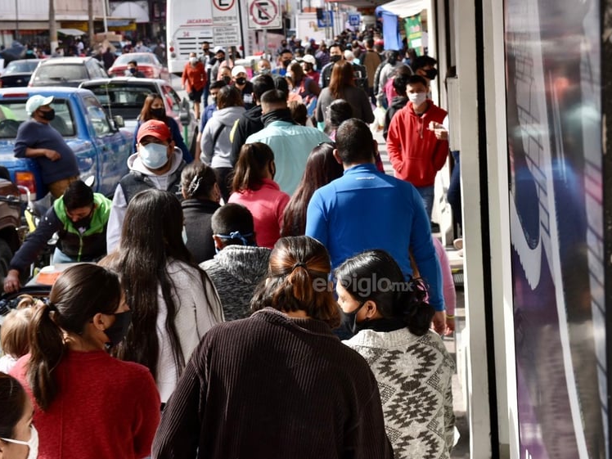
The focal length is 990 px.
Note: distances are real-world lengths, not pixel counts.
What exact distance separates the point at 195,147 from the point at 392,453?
13931 mm

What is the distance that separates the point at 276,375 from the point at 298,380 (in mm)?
66

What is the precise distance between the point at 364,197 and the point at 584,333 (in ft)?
11.3

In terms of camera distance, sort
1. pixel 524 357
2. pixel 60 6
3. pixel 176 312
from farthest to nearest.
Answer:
1. pixel 60 6
2. pixel 176 312
3. pixel 524 357

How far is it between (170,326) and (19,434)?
1682mm

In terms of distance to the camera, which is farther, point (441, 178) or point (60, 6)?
point (60, 6)

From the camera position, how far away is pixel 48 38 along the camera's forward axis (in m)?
74.6

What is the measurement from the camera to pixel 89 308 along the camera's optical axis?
11.3 ft

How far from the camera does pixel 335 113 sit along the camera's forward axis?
7.96m

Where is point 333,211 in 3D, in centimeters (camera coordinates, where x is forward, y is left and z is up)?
(523, -14, 9)

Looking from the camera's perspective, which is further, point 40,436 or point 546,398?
point 40,436

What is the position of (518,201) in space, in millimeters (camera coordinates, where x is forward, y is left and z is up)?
(2732, -583, 76)

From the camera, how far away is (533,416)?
2.69 meters

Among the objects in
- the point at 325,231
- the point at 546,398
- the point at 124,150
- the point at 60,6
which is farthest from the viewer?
the point at 60,6

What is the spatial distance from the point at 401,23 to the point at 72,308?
24912 millimetres

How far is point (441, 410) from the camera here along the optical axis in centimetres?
400

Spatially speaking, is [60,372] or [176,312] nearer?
[60,372]

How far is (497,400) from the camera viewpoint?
16.0ft

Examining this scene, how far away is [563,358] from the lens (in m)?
2.05

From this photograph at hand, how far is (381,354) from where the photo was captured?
3802mm

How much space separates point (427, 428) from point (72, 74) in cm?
2224

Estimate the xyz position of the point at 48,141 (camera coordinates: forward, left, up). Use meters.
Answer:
(10.43, 2.70, 0.92)

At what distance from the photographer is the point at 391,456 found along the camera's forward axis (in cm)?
322
